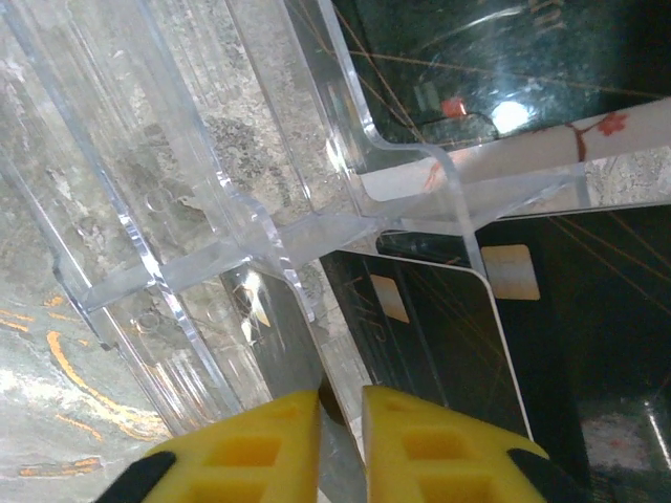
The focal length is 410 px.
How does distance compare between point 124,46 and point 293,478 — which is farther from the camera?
point 124,46

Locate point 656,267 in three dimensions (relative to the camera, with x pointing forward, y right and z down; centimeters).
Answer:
(5.6, 4.4, 0.2)

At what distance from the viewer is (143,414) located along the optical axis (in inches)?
5.78

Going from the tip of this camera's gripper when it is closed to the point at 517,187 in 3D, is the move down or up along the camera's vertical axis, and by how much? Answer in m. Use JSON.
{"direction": "up", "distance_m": 0.046}

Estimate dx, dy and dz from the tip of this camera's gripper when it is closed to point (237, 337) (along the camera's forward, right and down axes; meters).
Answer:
(0.059, -0.038, -0.003)

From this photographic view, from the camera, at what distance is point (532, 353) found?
0.245 feet

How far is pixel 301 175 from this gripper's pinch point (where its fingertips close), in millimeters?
85

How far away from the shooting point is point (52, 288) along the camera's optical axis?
0.129 m

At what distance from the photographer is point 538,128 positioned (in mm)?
61

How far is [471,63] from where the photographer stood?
6.3 cm

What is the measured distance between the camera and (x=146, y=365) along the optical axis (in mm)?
144

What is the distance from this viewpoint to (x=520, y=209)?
6.7cm

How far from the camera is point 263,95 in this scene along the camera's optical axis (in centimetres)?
13.9

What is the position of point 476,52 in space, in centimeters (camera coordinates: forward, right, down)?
(6.2, 2.1, -3.1)

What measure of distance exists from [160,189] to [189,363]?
6.3 centimetres

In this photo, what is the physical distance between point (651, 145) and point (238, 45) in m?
0.121

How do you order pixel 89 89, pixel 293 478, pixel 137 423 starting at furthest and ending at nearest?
pixel 137 423 → pixel 89 89 → pixel 293 478

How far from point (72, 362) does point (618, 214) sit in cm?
15.6

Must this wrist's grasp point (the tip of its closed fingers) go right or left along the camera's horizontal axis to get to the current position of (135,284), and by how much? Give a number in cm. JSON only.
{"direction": "left", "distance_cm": 6.9}

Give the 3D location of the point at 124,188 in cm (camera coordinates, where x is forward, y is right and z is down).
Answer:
(13.1, -6.8, -2.1)

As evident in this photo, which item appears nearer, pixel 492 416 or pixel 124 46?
pixel 492 416

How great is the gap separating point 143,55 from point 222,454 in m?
0.117

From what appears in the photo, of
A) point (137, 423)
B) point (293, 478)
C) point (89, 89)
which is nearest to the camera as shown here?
point (293, 478)

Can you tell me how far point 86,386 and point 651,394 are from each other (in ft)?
0.512

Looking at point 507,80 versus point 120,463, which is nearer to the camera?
point 507,80

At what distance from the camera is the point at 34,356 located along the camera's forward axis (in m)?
0.132

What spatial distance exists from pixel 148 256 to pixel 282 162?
0.056m
